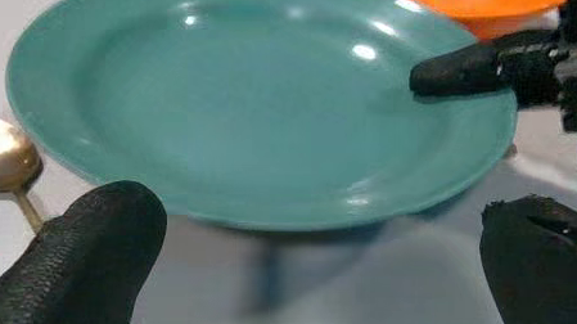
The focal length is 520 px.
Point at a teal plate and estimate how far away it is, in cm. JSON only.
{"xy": [239, 89], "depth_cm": 26.4}
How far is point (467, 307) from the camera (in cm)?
21.6
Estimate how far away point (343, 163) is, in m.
0.236
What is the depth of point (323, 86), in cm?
27.3
